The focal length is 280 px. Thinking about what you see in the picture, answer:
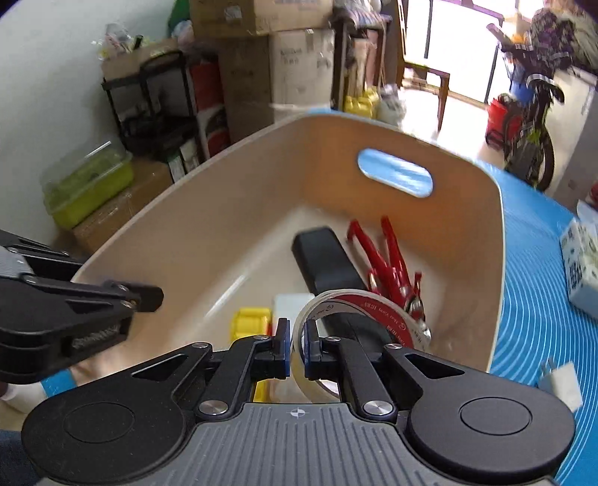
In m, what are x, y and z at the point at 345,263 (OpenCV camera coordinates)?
(0.045, 0.000, 0.265)

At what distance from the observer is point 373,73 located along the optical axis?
4.926 feet

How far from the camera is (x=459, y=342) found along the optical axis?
14.7cm

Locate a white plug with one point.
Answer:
(561, 381)

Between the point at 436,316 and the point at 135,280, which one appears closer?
the point at 135,280

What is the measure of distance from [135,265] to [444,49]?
322.4 centimetres

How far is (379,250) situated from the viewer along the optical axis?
0.936 feet

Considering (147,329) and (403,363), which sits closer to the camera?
(403,363)

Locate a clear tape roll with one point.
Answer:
[359,303]

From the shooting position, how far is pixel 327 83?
38.57 inches

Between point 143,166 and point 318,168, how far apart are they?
84.6 centimetres

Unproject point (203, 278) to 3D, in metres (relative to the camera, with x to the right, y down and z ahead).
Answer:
(-0.082, 0.013, 0.233)

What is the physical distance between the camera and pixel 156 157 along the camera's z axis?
893 millimetres

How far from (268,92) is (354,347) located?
0.918m

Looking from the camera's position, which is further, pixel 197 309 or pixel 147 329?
pixel 197 309

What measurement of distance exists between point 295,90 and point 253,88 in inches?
5.91

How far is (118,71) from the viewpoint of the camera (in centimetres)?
63.5

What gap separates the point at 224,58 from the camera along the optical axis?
759mm

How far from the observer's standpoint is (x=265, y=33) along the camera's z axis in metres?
0.600
